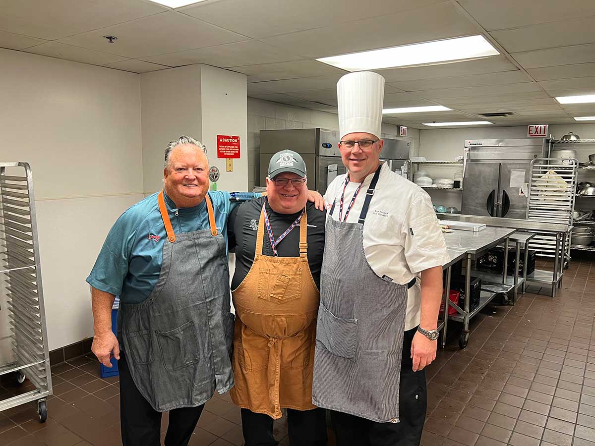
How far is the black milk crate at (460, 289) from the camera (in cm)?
403.1
